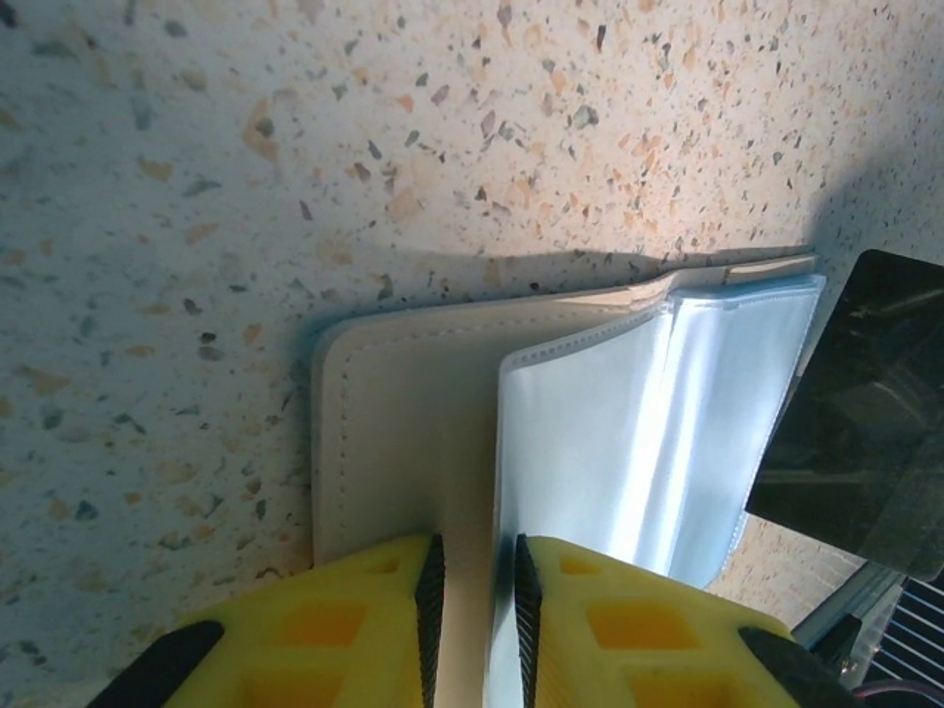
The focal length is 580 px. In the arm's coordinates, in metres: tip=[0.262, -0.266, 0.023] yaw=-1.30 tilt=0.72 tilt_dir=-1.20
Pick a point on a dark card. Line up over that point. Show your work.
Dark card: at (863, 413)
Where the gripper would land: (451, 540)
Error right in the image ~ 0.128 m
Error up in the image ~ -0.011 m (measured in the arm's xy plane; from this camera angle, the point appears above the landing spot)
Image right, in the arm's axes = (cos(yaw), sin(yaw)) = (cos(-1.30), sin(-1.30)) = (0.267, -0.964)
Image up, in the arm's axes = (-sin(yaw), cos(yaw)) = (0.964, 0.267)
Move = error right * image right + error up * image up = 0.128 * (0.267, -0.964) + (-0.011) * (0.964, 0.267) = (0.024, -0.126) m
Goal = tip + move = (0.262, -0.266) + (0.024, -0.126) = (0.286, -0.392) m
Length of the move = sqrt(0.024**2 + (-0.126)**2) = 0.128 m
Lined up to begin with (within 0.02 m)? 0.128 >= 0.02, so no
